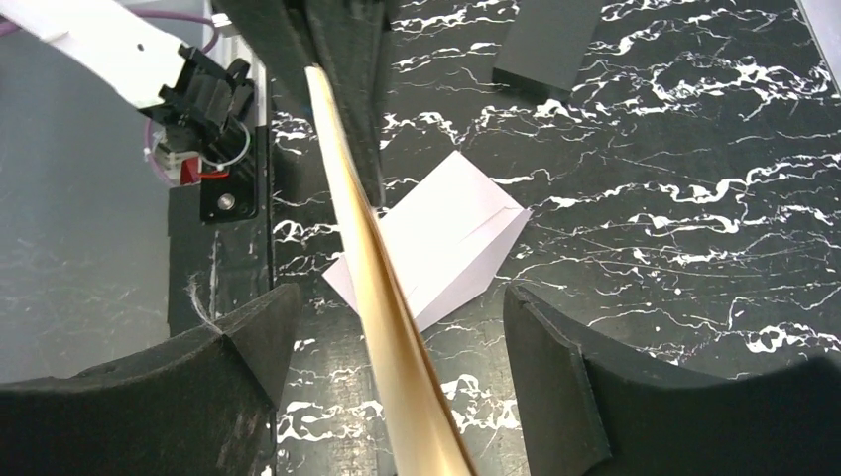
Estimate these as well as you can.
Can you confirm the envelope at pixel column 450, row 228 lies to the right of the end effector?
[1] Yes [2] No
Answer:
[1]
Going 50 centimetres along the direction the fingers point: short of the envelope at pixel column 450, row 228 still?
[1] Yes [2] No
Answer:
[2]
